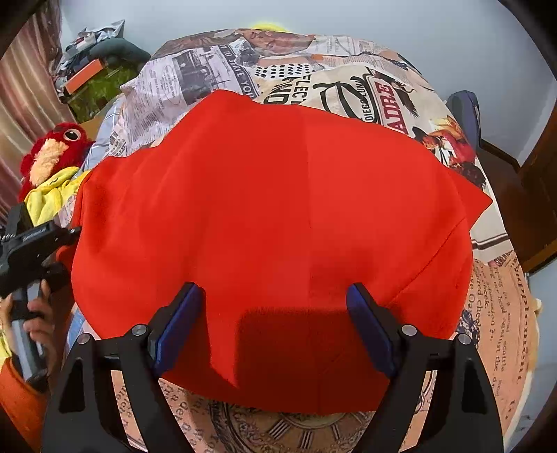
Query: distance from camera to the spot at (334, 91)? No need to be exact. Write numbers in words.
Result: Ten inches.
Query: Depth estimate for the spot at (414, 73), please. No need to be exact. Write numbers in words.
Result: Twelve inches.
Query: Which one is closer up, the spot at (224, 315) or the spot at (288, 72)?
Result: The spot at (224, 315).
Query: In the actual world, the spot at (414, 73) is how far from the spot at (419, 104)? No need to be exact. Write numbers in words.
Result: Six inches.
Query: For this photo, is the spot at (335, 294) or the spot at (268, 52) closer to the camera?
Result: The spot at (335, 294).
Query: I want to know how far the spot at (419, 104) is from the camera. No need to be exact. Write numbers in words.
Result: Eleven inches.
Query: Between the spot at (288, 72) and the spot at (335, 294), what's the distance? No need to be exact. Write numbers in words.
Result: Seventeen inches.
